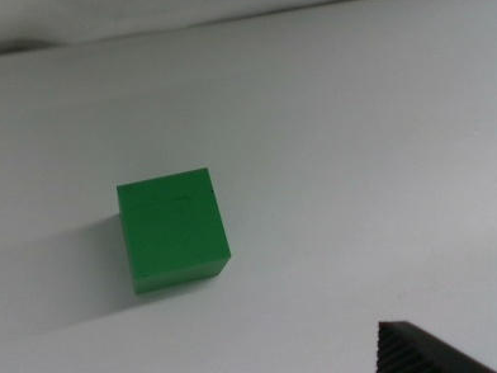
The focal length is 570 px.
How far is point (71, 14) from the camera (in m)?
0.352
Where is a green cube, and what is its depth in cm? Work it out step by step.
Pixel: (179, 253)
Edges: (125, 240), (221, 220)
Size in pixels = √((221 − 125)² + (240 − 220)²) = 98 px
Actual size ≈ 5.0 cm
Depth = focal length × actual size / size in pixels = 570 × 5.0 / 98 = 29.1 cm
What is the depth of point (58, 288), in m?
0.338
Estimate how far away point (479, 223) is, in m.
0.348
